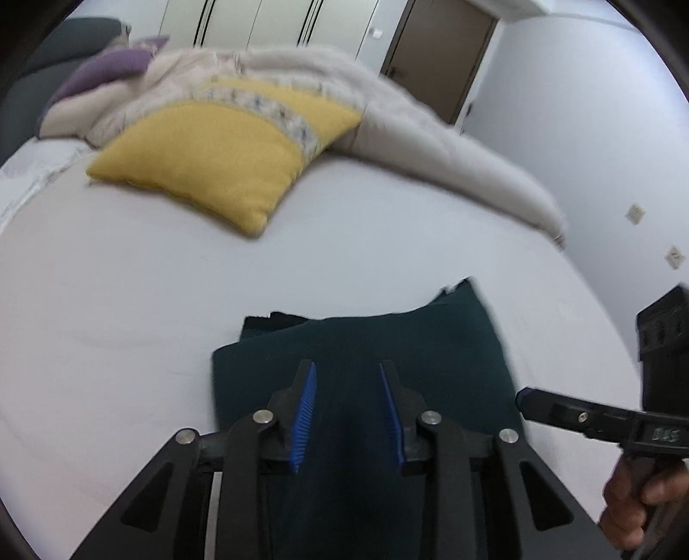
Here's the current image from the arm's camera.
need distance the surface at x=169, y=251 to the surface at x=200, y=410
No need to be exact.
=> around 18 cm
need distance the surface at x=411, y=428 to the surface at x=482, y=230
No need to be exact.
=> around 56 cm
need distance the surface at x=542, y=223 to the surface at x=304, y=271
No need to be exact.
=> around 81 cm
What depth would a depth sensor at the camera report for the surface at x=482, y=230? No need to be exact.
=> around 51 cm
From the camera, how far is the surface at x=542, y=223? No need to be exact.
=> around 66 cm
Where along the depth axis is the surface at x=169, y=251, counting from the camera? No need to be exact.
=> around 25 cm
